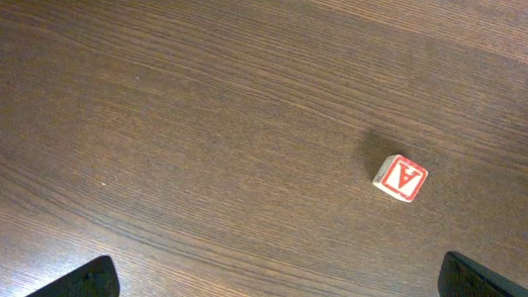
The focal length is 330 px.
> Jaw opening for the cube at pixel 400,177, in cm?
Best guess: 3.5 cm.
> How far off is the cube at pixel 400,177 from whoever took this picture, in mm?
271 mm.
